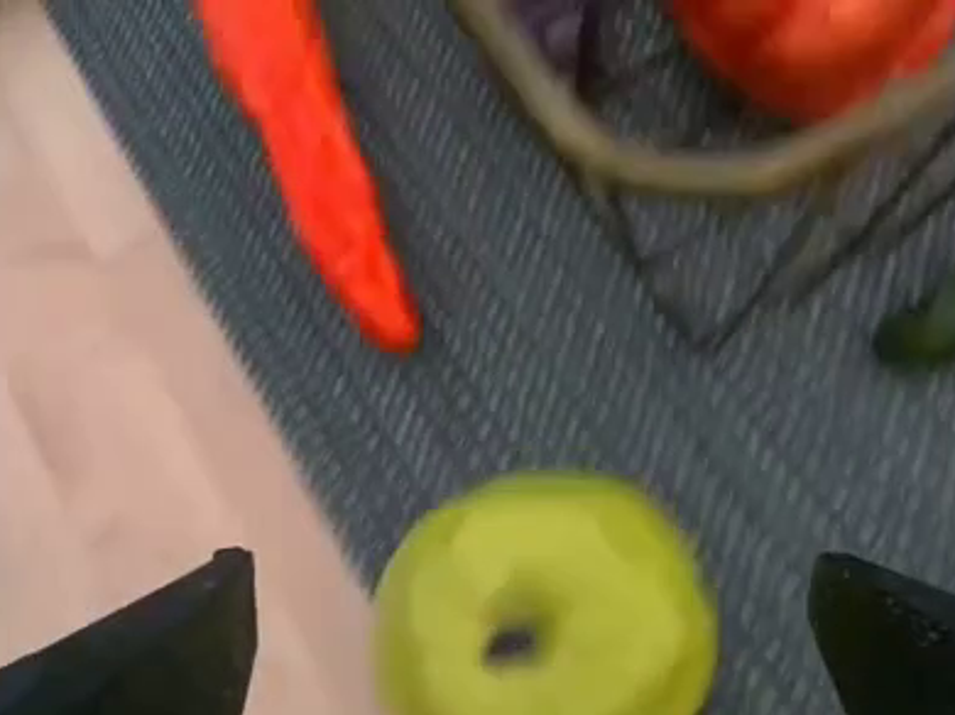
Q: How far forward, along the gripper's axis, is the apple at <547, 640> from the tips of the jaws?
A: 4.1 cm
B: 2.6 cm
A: B
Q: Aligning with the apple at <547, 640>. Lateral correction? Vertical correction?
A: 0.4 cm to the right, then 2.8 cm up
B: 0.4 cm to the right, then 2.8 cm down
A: B
